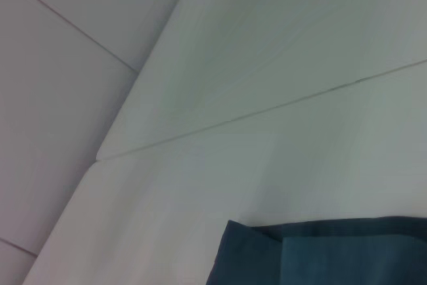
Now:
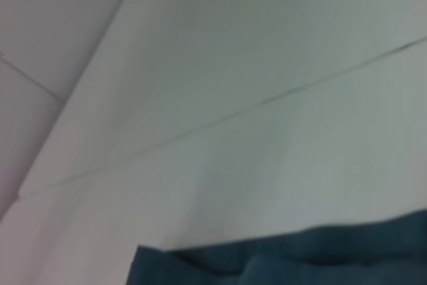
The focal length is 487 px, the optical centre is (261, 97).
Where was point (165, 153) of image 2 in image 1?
[238, 132]
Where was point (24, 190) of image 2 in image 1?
[102, 154]
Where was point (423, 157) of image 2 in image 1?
out of view
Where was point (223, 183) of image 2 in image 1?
[295, 166]
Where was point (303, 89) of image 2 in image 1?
[377, 80]
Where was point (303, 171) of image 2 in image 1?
[377, 162]
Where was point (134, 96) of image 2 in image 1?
[205, 73]
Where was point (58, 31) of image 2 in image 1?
[131, 5]
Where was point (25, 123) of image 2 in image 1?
[102, 92]
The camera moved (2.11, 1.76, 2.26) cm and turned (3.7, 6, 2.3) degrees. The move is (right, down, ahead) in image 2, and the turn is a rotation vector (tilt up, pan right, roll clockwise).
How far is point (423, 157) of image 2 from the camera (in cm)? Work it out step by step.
In image 1: out of view, so can't triangulate
Estimated depth ≈ 29.9 cm
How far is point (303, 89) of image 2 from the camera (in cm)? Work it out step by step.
In image 1: (377, 80)
Lens distortion: small
Without the rotation = (377, 80) rotated by (-3.7, -6, -2.3) degrees = (324, 108)
Disparity in x = 324 - 303 = 21 px
Pixels from centre = 324 - 261 = 63 px
Depth = (focal length · move right - pixels from centre · move ahead) / disparity = (487 · 2.11 - 63 · 2.26) / 21 = (1027.57 - 142.38) / 21 = 885.19 / 21 = 42.2 cm
